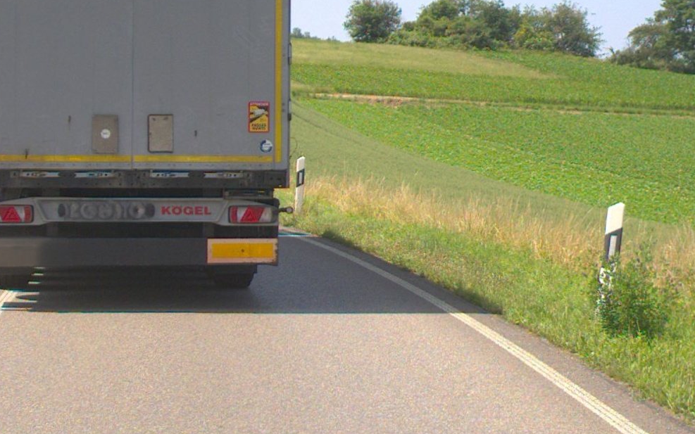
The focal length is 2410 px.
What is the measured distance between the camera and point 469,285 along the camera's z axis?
22854 millimetres

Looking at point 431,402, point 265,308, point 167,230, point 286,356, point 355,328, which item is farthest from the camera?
point 167,230

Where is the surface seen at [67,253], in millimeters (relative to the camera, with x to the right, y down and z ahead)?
(-2190, 286, 18869)

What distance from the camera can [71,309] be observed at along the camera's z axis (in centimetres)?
1922

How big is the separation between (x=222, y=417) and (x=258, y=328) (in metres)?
5.79

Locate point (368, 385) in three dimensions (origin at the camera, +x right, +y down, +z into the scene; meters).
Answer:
(0.12, 1.00, 14.34)

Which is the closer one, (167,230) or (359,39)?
(359,39)

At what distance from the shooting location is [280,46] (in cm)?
1885

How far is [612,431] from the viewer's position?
12.3 meters

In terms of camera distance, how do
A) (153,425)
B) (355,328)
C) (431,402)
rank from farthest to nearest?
(355,328) → (431,402) → (153,425)

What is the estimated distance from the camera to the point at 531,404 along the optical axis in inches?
528

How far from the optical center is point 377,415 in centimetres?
1287

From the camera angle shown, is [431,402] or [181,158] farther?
[181,158]

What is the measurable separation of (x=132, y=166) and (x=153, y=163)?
0.16 metres

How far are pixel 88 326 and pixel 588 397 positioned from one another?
5423 millimetres

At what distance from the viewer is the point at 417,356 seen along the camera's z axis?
52.5 ft

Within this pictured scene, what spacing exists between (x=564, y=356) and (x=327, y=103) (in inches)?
147

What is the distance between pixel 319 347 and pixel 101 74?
3.43 metres

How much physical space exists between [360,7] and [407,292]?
155 inches

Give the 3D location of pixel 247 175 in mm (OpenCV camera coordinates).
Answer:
(-784, -326, 18916)

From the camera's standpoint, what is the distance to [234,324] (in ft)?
60.5

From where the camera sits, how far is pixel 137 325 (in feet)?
59.5

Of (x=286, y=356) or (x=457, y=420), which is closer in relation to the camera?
(x=457, y=420)
